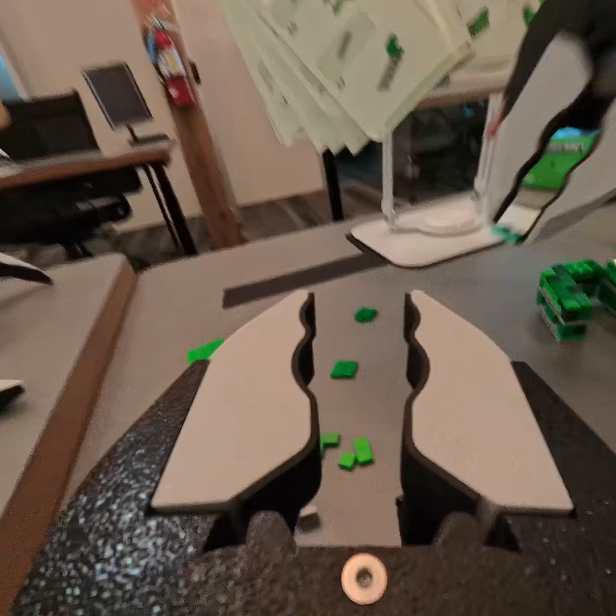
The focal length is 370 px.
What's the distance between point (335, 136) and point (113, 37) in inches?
142.3 inches
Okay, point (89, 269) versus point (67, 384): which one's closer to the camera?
Point (67, 384)
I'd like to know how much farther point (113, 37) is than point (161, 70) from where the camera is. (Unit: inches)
42.6 inches
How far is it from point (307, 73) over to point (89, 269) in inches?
13.1 inches
